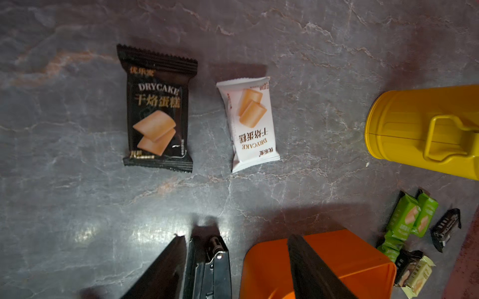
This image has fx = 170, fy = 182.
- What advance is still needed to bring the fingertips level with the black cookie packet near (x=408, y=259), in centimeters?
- 12.5 cm along the approach axis.
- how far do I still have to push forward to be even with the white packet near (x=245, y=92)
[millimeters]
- 92 mm forward.
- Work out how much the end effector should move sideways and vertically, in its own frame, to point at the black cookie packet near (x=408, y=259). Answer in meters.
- To center the black cookie packet near (x=408, y=259) on the tool axis, the gripper moves 0.311 m to the right and 0.218 m down.
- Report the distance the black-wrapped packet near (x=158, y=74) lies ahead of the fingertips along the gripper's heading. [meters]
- Around 0.071 m to go.
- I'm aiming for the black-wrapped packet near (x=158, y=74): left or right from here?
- Should be left.
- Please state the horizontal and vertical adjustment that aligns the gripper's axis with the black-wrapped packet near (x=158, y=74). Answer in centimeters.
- Shift 5.8 cm to the left and 7.8 cm up.
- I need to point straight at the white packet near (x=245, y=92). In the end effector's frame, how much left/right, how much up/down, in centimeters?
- Aligning the claw with the white packet near (x=245, y=92) in the gripper's own frame takes 0.7 cm to the right and 6.2 cm up.
